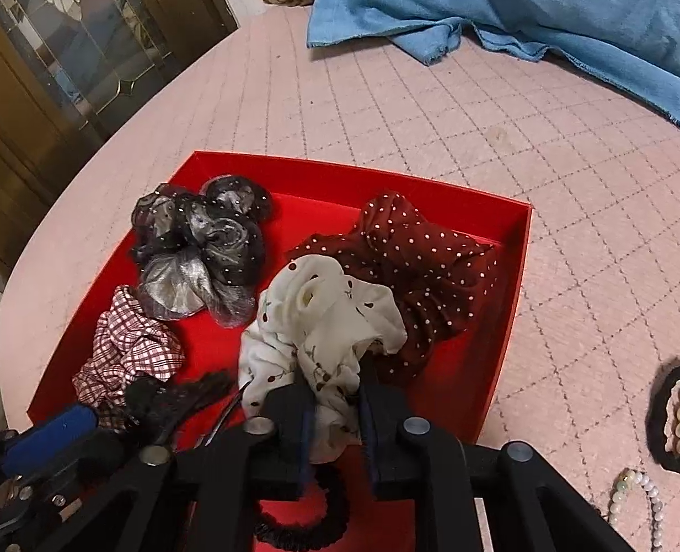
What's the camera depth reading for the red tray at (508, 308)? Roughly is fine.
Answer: 13 cm
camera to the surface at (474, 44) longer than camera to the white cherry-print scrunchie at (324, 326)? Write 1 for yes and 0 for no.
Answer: 1
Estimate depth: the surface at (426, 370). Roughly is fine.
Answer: 15 cm
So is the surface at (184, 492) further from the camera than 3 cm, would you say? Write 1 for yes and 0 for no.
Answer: 1
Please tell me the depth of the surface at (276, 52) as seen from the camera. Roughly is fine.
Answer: 40 cm
